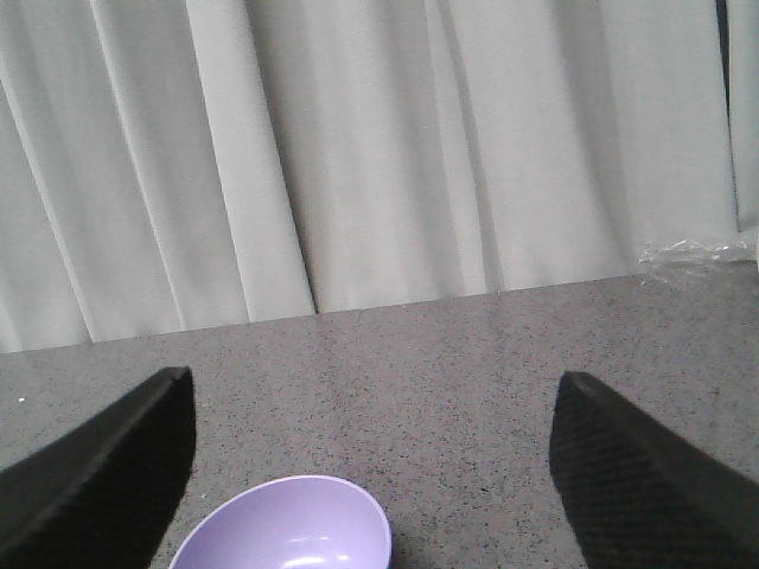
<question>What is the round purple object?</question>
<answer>It looks like a light purple bowl, partly cut off by the bottom of the photo.</answer>
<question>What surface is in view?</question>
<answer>It is a flat, dark grey speckled surface.</answer>
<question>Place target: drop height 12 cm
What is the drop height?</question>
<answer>The drop height is 12 cm.</answer>
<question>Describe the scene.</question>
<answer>A light purple bowl sits on a grey speckled surface, with pale grey curtains hanging behind it. Two dark gripper fingers reach in from the left and right, and a bit of clear plastic is visible at the far right edge of the surface.</answer>
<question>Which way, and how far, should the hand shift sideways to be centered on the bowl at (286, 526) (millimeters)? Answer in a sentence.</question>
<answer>Centering the tool tip on the bowl at (286, 526) calls for a sideways translation of 61 mm left.</answer>
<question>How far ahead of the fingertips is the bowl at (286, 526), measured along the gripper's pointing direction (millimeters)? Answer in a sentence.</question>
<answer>The approach-axis offset between the TCP and the bowl at (286, 526) is 211 mm.</answer>
